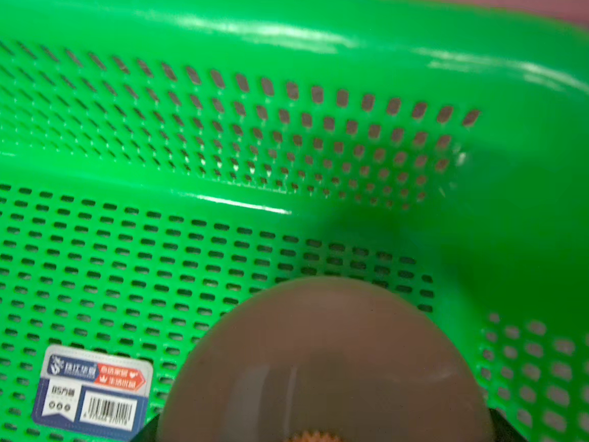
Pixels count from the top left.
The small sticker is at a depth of 16.6 cm.
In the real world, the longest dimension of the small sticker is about 5.5 cm.
